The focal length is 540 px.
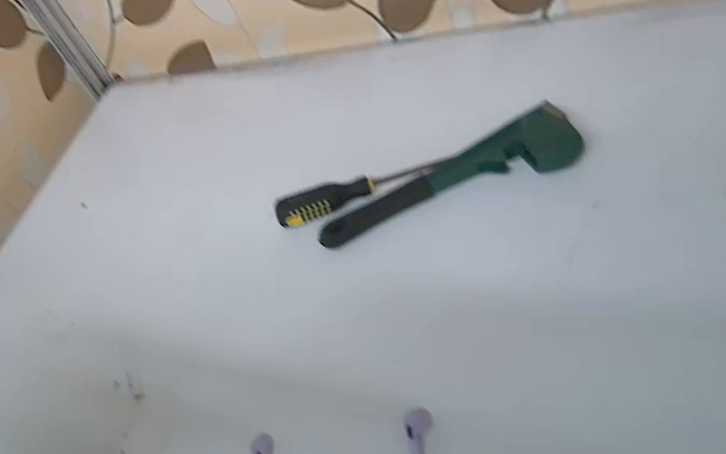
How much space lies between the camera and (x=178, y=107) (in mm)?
722

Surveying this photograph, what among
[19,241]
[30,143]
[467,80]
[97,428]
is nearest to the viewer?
[97,428]

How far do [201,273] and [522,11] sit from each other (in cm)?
43.0

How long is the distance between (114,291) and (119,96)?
1.255 feet

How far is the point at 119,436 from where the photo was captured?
43.5cm

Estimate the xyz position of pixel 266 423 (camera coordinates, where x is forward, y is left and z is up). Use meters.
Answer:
(0.414, 0.076, -0.143)

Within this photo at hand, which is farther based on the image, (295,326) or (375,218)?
(375,218)

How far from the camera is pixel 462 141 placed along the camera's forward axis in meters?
0.532

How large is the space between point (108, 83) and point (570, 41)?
2.266 feet

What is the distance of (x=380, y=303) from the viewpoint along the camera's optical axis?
45.2cm

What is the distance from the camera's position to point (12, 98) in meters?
0.721

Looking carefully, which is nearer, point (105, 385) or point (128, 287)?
point (105, 385)

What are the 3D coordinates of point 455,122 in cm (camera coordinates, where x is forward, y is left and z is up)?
(54.8, -8.2, 9.4)

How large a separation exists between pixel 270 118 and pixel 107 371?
1.072 feet

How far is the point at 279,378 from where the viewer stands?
433 mm

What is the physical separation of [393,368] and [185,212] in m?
0.297

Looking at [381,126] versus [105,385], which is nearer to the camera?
[105,385]

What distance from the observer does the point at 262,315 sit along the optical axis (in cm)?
47.3

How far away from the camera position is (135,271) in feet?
1.802

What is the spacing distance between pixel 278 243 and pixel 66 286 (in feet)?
0.881

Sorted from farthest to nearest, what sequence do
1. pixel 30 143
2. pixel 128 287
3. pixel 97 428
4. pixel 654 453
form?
pixel 30 143 > pixel 128 287 > pixel 97 428 > pixel 654 453

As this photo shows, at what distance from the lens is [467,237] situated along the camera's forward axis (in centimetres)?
46.9

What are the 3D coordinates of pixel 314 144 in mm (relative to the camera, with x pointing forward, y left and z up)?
(587, 55, 84)
